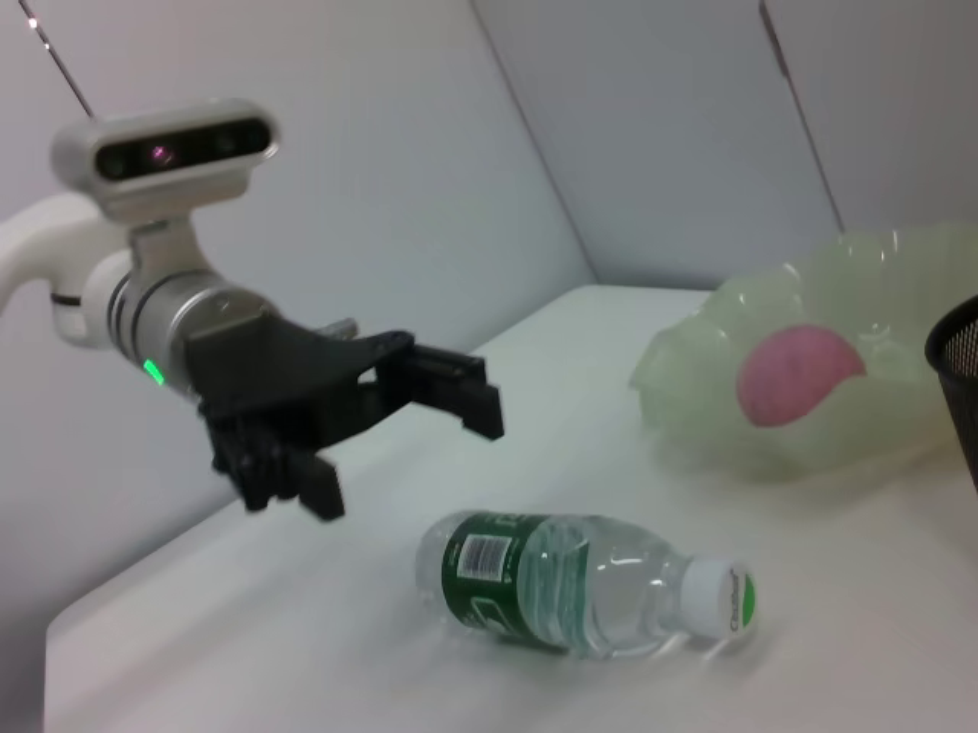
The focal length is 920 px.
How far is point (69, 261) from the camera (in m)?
0.467
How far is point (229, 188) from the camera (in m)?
0.375
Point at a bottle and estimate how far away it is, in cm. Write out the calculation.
Position in the image: (581, 587)
Edge pixels: (583, 656), (589, 515)
Span in the image = sqrt((589 - 583)**2 + (656 - 515)**2) = 141 px
Real span ~ 6.3 cm
Distance = focal length * real span / span in the image = 920 * 6.3 / 141 = 41.1 cm
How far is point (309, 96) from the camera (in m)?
0.857
